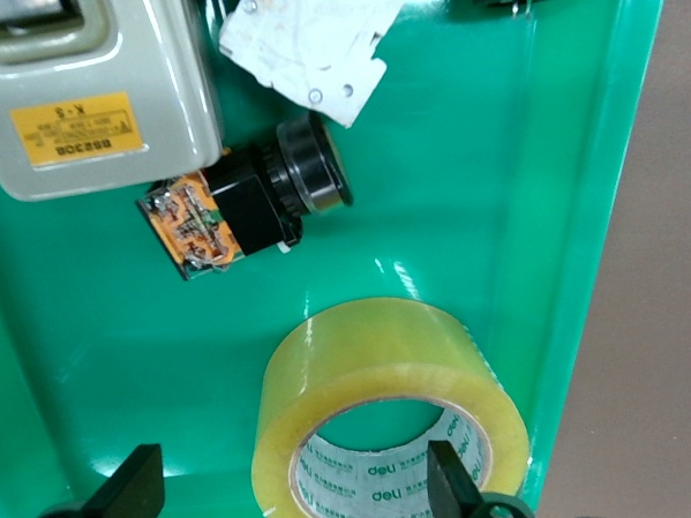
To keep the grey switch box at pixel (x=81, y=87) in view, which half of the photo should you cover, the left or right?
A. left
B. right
B. right
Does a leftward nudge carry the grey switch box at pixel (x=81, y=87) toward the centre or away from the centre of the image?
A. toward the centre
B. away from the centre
B. away from the centre
